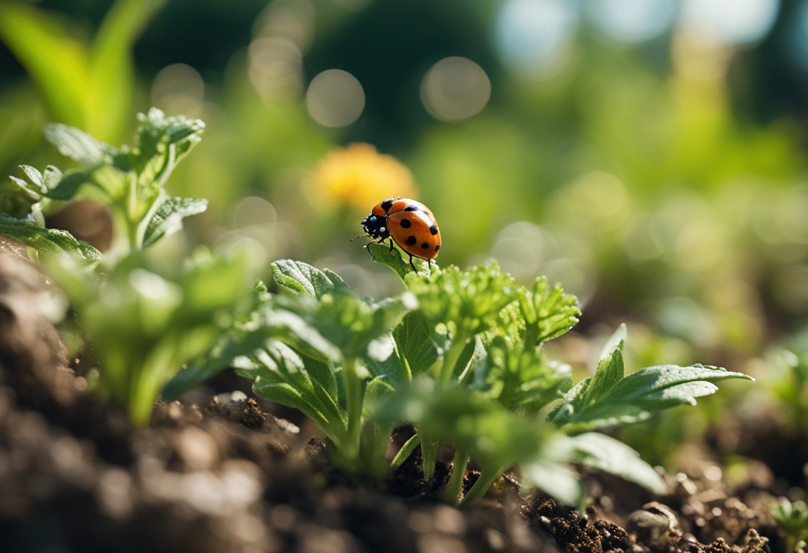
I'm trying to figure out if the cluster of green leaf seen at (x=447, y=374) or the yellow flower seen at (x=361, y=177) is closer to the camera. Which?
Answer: the cluster of green leaf
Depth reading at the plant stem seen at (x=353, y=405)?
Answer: 7.5 cm
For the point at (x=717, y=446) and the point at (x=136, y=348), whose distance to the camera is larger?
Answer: the point at (x=717, y=446)
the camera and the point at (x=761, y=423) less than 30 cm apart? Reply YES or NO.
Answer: YES
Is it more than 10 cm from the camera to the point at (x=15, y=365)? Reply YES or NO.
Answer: NO
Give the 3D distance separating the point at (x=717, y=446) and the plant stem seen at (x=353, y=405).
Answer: 6.5 cm
